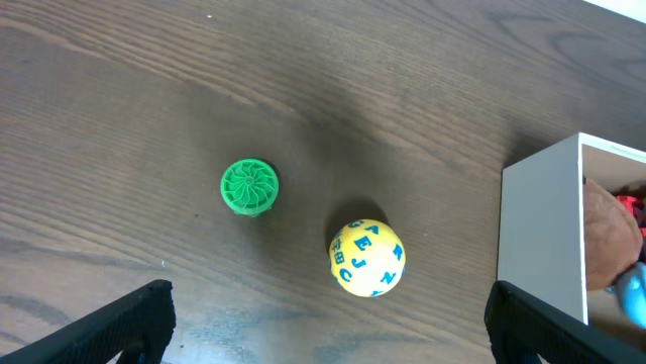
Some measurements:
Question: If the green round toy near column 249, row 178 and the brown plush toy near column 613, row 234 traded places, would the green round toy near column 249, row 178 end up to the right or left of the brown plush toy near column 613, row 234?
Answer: right

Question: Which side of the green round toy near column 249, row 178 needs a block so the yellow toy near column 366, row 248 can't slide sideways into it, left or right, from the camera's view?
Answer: right

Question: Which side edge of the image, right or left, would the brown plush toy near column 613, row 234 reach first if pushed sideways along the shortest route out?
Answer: right

